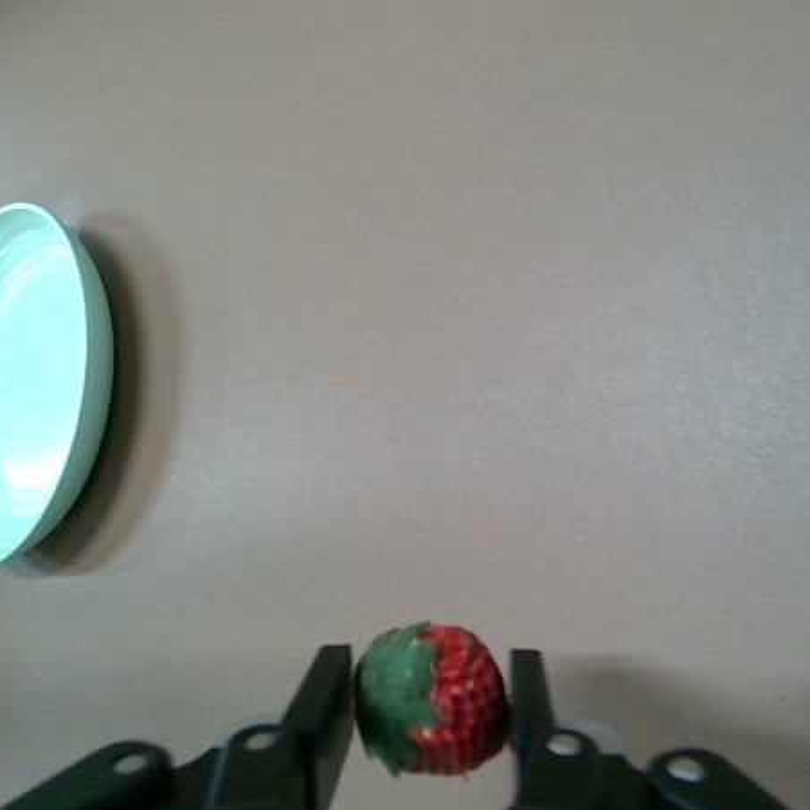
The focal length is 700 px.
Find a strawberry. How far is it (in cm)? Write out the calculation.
Position in the image: (431, 710)
Edge pixels: (432, 625), (432, 773)
Size in the image = 773 - 625 = 148 px
Real size: about 2.9 cm
Distance = focal length * real size / size in the image = 700 * 2.9 / 148 = 13.7 cm
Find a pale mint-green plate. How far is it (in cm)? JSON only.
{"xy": [11, 382], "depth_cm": 40.3}
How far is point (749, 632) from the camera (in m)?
0.185
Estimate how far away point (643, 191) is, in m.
0.215
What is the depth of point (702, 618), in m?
0.192
